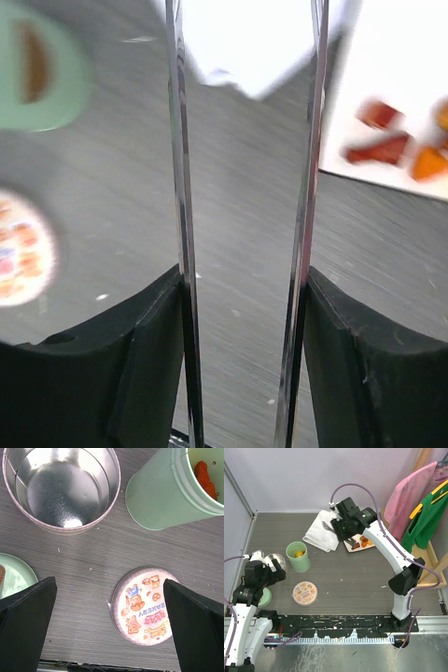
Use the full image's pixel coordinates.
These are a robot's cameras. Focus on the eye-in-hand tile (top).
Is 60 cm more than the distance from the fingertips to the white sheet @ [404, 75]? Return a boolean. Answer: True
